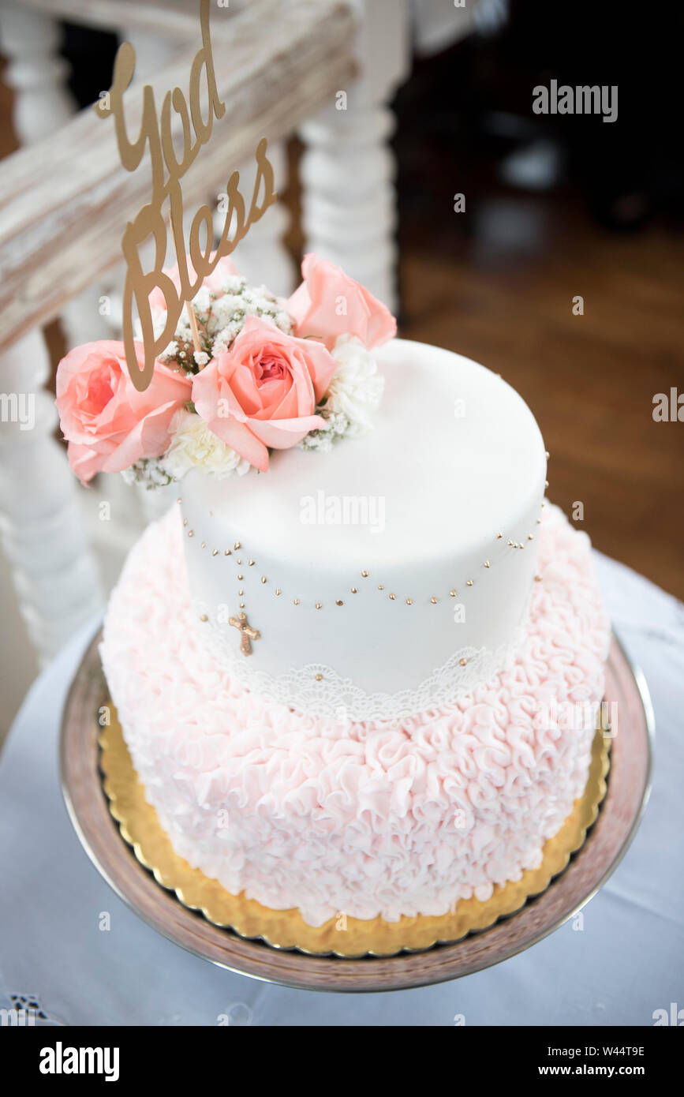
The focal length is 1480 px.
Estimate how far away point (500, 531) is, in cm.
62.2
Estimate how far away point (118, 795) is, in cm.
75.3
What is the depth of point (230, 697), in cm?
67.6
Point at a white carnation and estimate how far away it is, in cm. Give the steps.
Position in the image: (354, 386)
Edges: (351, 336), (359, 436)
Size in pixels = √((359 - 351)² + (436 - 336)²) = 100 px
Physical size ≈ 4.3 cm
Distance from the camera = focal length · physical size / size in pixels = 1480 · 4.3 / 100 = 63.6 cm
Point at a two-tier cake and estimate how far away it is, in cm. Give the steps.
Position in the image: (343, 602)
Edges: (222, 262), (442, 910)
Size in pixels = √((442 - 222)² + (910 - 262)²) = 684 px
Physical size ≈ 29.8 cm
Distance from the camera = focal length · physical size / size in pixels = 1480 · 29.8 / 684 = 64.5 cm
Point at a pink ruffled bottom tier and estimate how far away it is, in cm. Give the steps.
Position in the image: (360, 773)
Edges: (127, 742), (588, 759)
Size in pixels = √((588 - 127)² + (759 - 742)²) = 461 px
Physical size ≈ 20.7 cm
Distance from the camera = focal length · physical size / size in pixels = 1480 · 20.7 / 461 = 66.5 cm
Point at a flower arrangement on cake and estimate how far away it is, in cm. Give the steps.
Position in the image: (231, 380)
Edges: (64, 432), (396, 327)
Size in pixels = √((396 - 64)² + (432 - 327)²) = 348 px
Physical size ≈ 14.7 cm
Distance from the camera = focal length · physical size / size in pixels = 1480 · 14.7 / 348 = 62.5 cm
